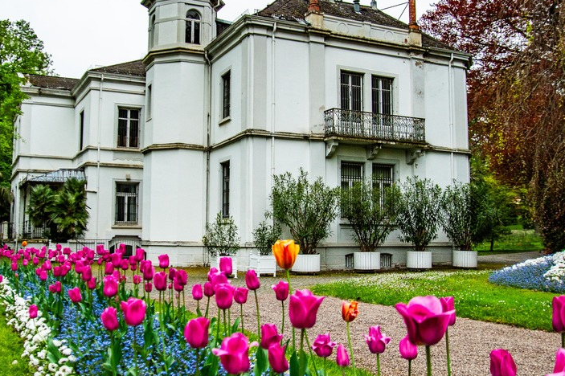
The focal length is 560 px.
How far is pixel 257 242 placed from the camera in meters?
16.9

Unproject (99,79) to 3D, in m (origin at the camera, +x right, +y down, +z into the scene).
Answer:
(-8.13, -4.80, 24.39)

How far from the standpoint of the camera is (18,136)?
2325cm

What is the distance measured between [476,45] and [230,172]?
38.0ft

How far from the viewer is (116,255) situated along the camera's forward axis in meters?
5.45

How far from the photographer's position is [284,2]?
2022 cm

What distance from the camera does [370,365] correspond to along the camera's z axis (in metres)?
5.23

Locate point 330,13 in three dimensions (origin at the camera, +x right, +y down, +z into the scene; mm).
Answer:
(1731, -6306, 20123)

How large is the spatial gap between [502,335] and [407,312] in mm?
5892

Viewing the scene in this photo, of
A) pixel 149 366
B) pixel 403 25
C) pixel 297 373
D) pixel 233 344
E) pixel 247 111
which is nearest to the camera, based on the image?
pixel 233 344

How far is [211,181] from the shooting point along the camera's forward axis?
65.5 feet

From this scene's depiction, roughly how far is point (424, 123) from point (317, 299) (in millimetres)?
19138

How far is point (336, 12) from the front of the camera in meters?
20.5

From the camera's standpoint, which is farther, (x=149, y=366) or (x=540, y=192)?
(x=540, y=192)

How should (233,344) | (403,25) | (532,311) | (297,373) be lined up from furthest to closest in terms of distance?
1. (403,25)
2. (532,311)
3. (297,373)
4. (233,344)

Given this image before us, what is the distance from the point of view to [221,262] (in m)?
3.80

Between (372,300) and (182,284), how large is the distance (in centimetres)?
587

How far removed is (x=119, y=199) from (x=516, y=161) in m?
16.2

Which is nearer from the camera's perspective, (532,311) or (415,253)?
(532,311)

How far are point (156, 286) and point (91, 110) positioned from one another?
21.8 metres

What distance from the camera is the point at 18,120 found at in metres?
29.4

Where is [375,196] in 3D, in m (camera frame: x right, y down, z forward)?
(2.94, 0.27, 17.68)

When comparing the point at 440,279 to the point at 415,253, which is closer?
the point at 440,279
